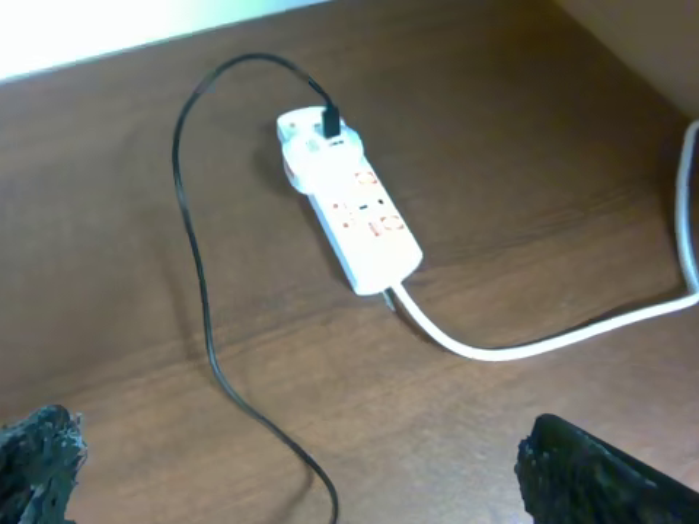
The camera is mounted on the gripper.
What direction, left or right, puts the gripper in line with the strip at column 356, row 219?
The strip at column 356, row 219? right.
From the tips of the fingers, how far forward along the approach axis is the strip at column 356, row 219?
About 32 centimeters along the axis.
